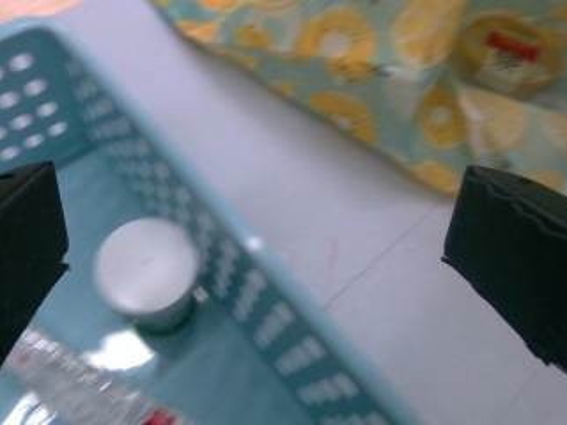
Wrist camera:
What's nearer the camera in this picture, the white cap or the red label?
the white cap
